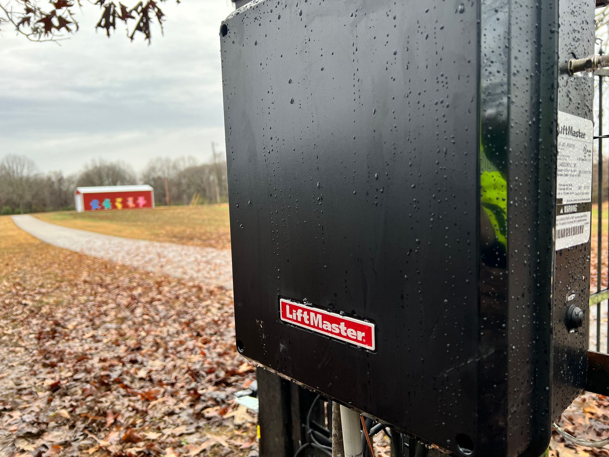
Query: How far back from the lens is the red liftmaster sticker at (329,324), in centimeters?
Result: 64.7 centimeters
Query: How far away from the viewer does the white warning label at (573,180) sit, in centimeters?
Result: 59.9 centimeters
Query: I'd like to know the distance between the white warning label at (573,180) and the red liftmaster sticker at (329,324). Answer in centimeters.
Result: 29.8 centimeters
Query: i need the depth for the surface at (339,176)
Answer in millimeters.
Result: 625 millimeters
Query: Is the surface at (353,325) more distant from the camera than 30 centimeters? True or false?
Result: true
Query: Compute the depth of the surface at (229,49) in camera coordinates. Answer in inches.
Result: 29.3 inches
